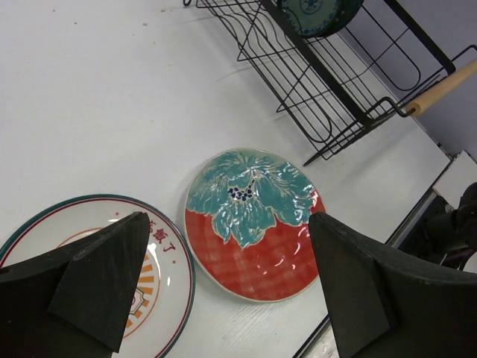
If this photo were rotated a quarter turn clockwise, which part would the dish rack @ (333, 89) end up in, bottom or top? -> Bottom
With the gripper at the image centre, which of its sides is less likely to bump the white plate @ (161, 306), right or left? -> Right
